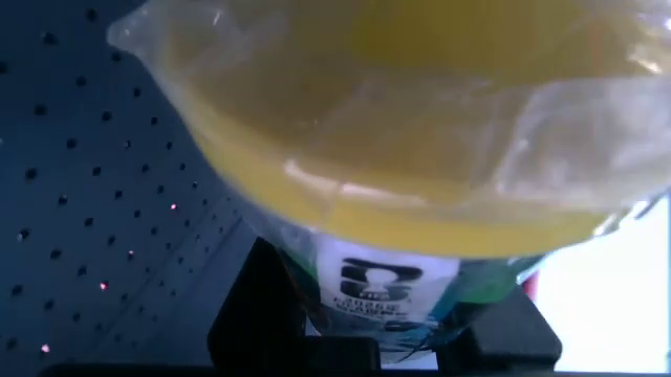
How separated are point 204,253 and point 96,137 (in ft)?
0.53

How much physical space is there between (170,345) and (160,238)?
0.12 meters

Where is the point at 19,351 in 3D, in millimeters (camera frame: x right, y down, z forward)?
(-193, 97, 208)

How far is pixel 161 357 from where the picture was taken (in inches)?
12.56

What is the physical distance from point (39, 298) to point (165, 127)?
0.13 meters

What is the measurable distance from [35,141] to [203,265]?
0.19m

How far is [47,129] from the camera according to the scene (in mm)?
184

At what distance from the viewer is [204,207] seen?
1.052ft

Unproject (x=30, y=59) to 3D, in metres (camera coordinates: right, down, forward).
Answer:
(-0.151, -0.066, 0.168)

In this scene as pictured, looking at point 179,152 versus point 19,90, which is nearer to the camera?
point 19,90

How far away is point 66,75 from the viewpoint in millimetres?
184

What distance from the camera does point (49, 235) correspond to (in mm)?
203

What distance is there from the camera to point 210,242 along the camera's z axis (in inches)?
13.33

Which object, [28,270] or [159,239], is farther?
[159,239]

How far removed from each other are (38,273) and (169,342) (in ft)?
0.50

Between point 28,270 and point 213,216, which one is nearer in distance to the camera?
point 28,270

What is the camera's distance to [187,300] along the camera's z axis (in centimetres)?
32.9

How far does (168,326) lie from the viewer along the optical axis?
0.32m

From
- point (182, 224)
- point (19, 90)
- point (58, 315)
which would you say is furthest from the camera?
point (182, 224)

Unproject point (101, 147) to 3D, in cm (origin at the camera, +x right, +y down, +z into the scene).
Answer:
(-14.6, -2.9, 21.3)

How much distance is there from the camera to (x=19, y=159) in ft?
0.58

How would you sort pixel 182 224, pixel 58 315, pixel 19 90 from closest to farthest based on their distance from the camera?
pixel 19 90, pixel 58 315, pixel 182 224
